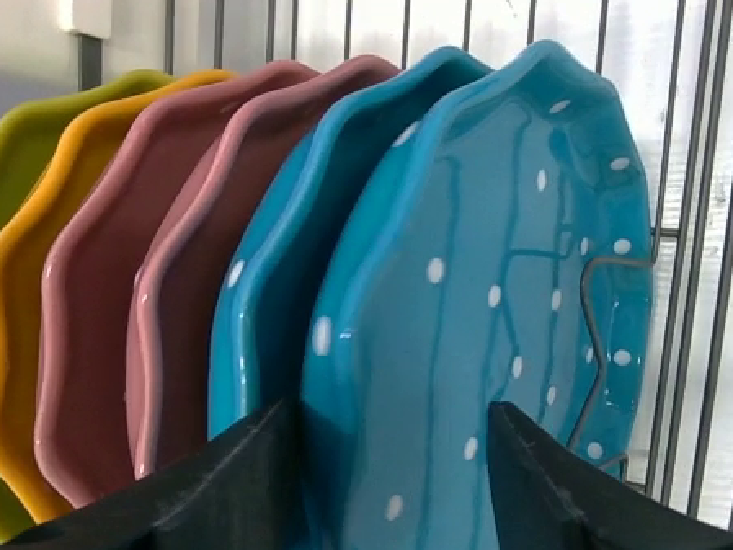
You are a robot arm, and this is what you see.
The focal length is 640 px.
1. How far in the gripper's pointing direction does the turquoise polka-dot plate at (449,312) lie beyond the fingertips, in cm?
2.8 centimeters.
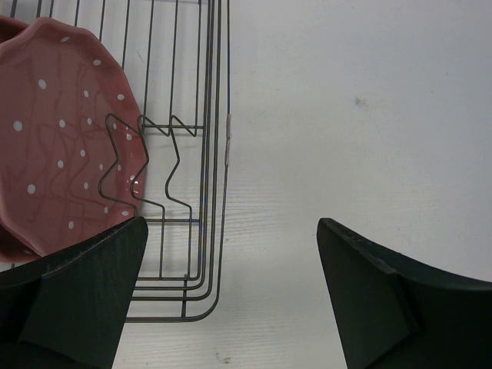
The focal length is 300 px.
2. How far in the gripper's pointing direction does the pink plate at (62,82) lie beyond the fingertips, in cm?
13.7 centimeters.
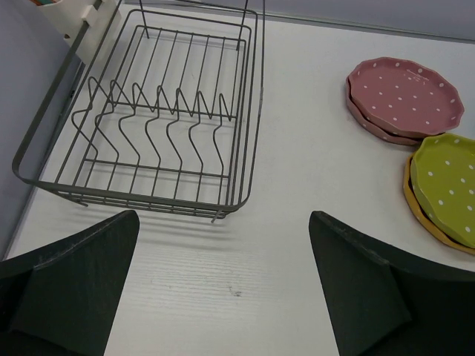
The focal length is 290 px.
3. How far in the gripper's pointing direction does the lime-yellow dotted plate at (442,166) lie beyond the fingertips, in cm?
22.0 centimeters.
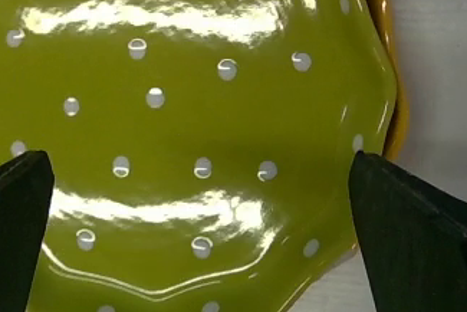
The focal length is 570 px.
4. How far in the gripper's pointing direction does the lime plate at (137,15) lie beyond the fingertips, in cm?
8.4 centimeters.
